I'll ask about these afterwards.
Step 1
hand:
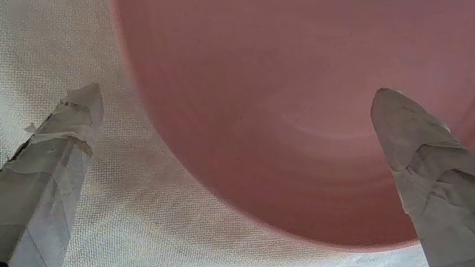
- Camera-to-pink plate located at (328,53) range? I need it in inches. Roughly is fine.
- ~6 inches
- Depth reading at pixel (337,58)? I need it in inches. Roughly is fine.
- ~6 inches
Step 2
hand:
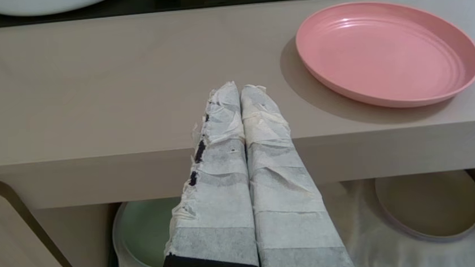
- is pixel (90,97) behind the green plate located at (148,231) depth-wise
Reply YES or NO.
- NO
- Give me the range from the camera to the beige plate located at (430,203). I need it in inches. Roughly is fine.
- ~31 inches
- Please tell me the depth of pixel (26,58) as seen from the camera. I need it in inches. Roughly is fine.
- ~19 inches
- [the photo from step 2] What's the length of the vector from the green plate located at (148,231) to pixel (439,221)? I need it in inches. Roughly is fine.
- ~23 inches
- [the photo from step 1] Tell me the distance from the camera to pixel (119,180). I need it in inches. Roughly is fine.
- ~5 inches
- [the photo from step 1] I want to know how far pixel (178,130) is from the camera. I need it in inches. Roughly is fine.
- ~5 inches
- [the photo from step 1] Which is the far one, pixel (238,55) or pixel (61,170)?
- pixel (238,55)
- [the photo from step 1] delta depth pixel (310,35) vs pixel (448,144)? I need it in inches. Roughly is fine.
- ~2 inches
